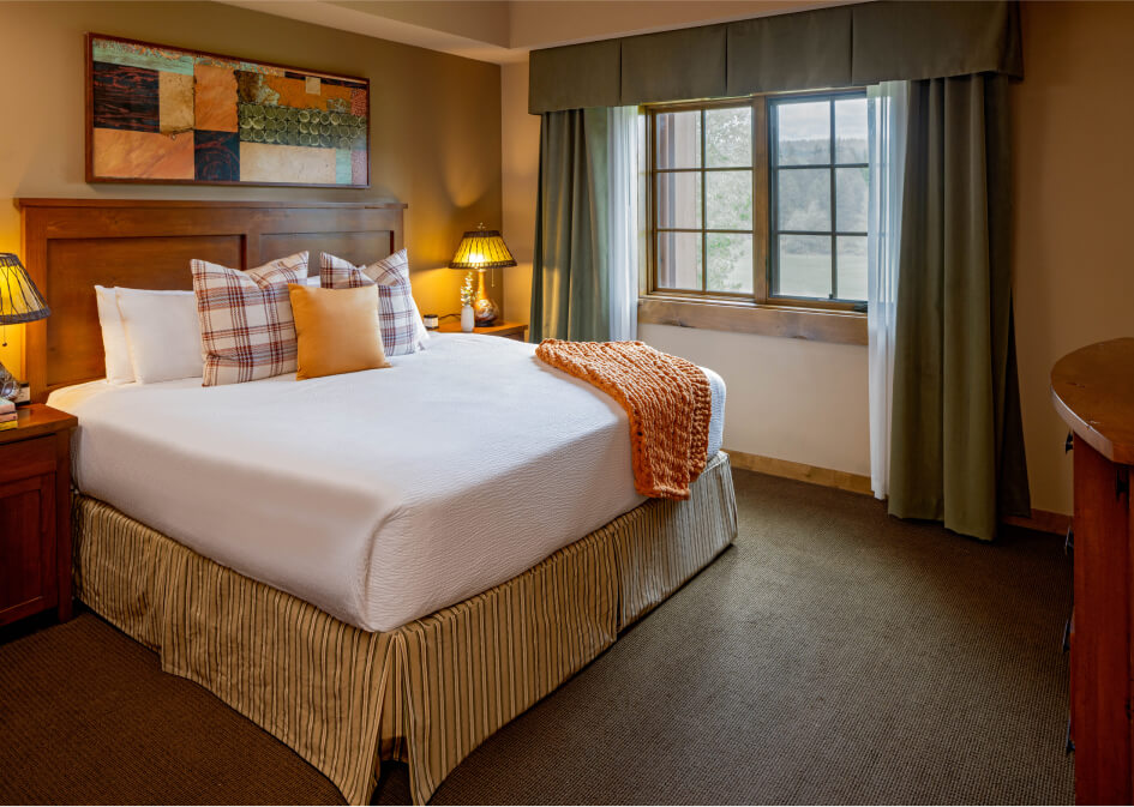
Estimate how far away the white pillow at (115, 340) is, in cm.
307.8
